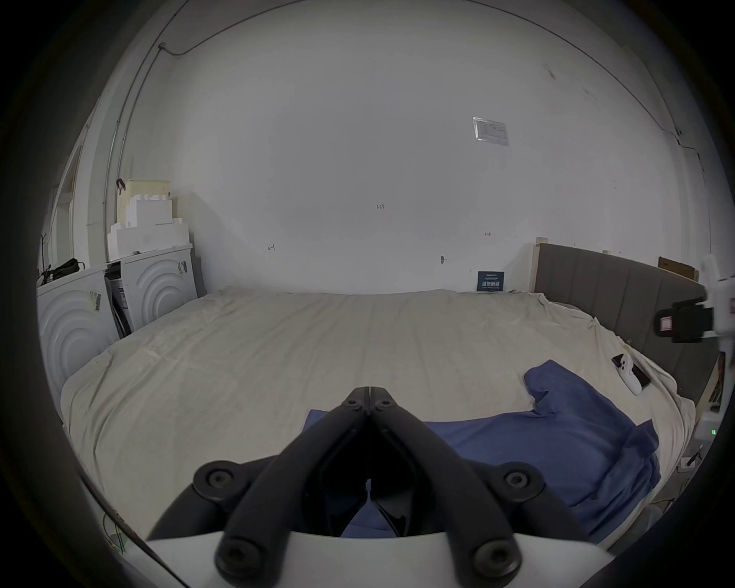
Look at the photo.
depth reading for the spot at (339, 287) = 1.217 metres
Distance (the spot at (338, 395), the spot at (219, 273)) = 1.326 metres
lens-to-spot at (448, 223) distance = 1.076 metres
camera depth of the spot at (347, 211) = 1.098 metres
real distance the spot at (332, 250) to the spot at (339, 287) = 0.212 metres
which nearer the spot at (332, 250) vs the spot at (389, 436) = The spot at (389, 436)
depth order the spot at (338, 395) vs the spot at (219, 273) - farther = The spot at (219, 273)
range the spot at (347, 211) to the spot at (448, 223) = 0.546 metres
